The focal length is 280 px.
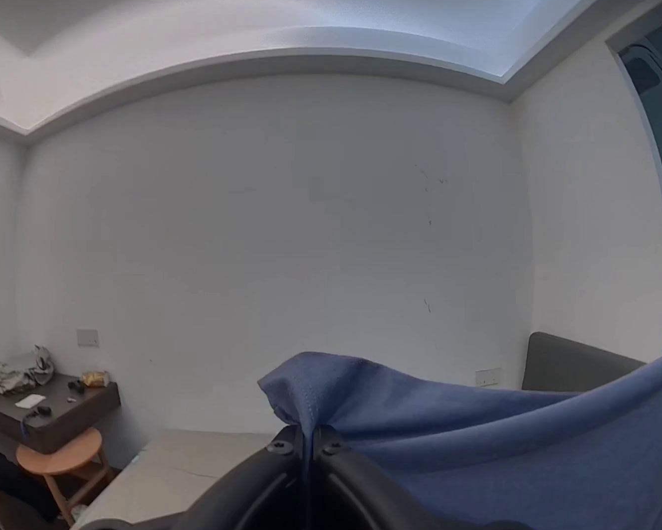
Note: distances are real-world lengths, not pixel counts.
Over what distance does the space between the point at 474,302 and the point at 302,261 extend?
86.7 cm

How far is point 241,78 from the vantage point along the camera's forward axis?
1283mm

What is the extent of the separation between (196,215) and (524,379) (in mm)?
1916

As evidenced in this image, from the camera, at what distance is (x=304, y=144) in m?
1.28

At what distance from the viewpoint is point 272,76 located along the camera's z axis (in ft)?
4.24

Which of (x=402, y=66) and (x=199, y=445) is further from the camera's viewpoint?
(x=402, y=66)

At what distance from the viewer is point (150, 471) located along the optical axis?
0.77m

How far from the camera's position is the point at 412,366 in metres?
1.26

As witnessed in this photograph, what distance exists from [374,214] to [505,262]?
2.462 feet

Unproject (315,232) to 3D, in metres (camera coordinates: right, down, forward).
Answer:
(-0.066, -0.146, 1.260)

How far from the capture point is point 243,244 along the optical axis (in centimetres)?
123.3

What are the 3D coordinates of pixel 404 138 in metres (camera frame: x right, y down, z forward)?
(0.372, -0.637, 1.318)

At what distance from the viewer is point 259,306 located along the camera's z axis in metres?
1.22

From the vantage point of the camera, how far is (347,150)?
129.3 cm

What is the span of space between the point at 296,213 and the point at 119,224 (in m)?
0.93

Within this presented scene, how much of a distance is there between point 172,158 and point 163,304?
73.5 cm

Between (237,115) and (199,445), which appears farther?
(237,115)

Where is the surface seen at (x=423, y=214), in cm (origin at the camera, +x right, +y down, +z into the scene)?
(43.8, -24.4, 130.2)

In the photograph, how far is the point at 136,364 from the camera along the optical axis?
1.16m

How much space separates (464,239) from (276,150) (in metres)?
0.99
